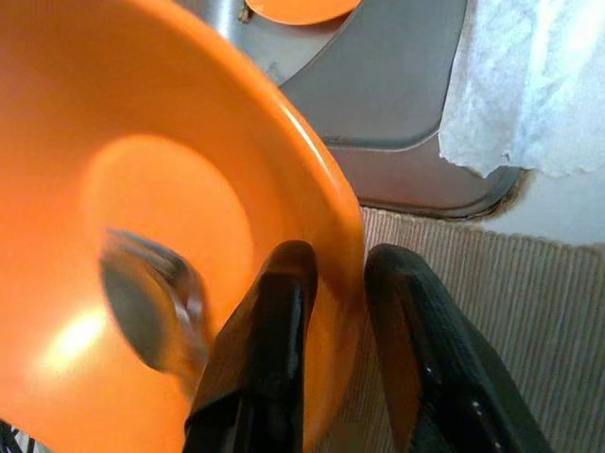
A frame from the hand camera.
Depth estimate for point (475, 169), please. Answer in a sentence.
Relative to the camera, point (475, 169) sits at a depth of 10.2 cm.
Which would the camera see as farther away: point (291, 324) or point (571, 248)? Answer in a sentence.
Of point (291, 324) and point (571, 248), the camera is farther from point (571, 248).
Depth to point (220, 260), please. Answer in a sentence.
From the lens, point (220, 260) is about 14.7 cm away.
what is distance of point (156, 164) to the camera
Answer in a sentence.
In this image, the depth of point (156, 164) is roughly 14.9 cm.
